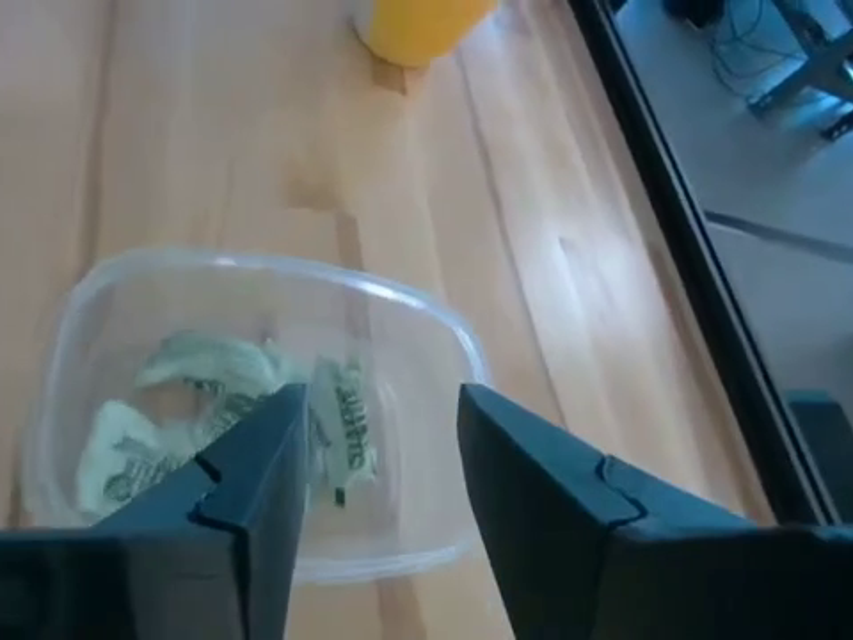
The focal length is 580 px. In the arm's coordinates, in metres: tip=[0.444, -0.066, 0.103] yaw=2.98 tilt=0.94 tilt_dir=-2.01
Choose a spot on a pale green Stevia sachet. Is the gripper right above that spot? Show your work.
Pale green Stevia sachet: pixel (345, 436)
Going straight down, the gripper lands at: (261, 525)
Offset right in the picture ≈ 0.021 m
Offset up in the picture ≈ 0.027 m
Picture right, in the arm's axes = (cos(yaw), sin(yaw)) = (cos(2.98), sin(2.98)) = (-0.987, 0.161)
Picture up, in the arm's axes = (-sin(yaw), cos(yaw)) = (-0.161, -0.987)
Move = offset right × picture right + offset up × picture up = 0.021 × (-0.987, 0.161) + 0.027 × (-0.161, -0.987) = (-0.025, -0.023) m
Goal = tip + move = (0.444, -0.066) + (-0.025, -0.023) = (0.419, -0.089) m
Length of the move = √((-0.025)² + (-0.023)²) = 0.034 m
Lined up (within 0.02 m)? 0.034 ≥ 0.02, so no
